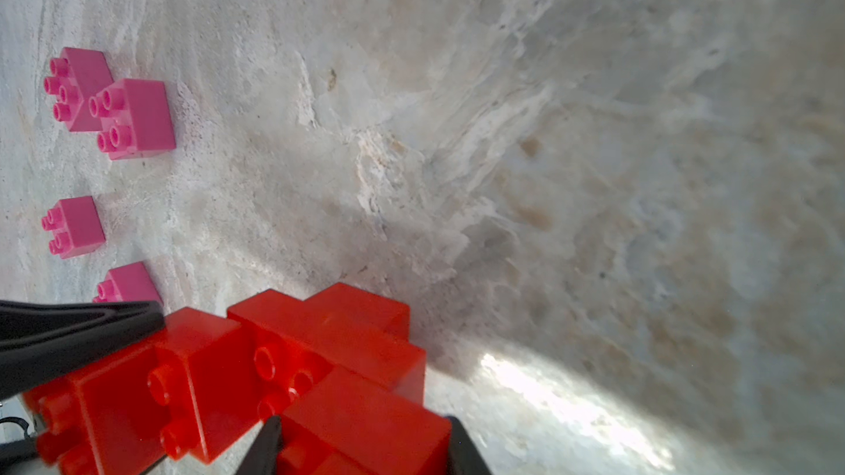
<question>How wide is the square pink studded plastic brick at <131, 106>, for grasping purposes?
[A] 32 millimetres
[B] 67 millimetres
[C] 15 millimetres</question>
<answer>[A]</answer>
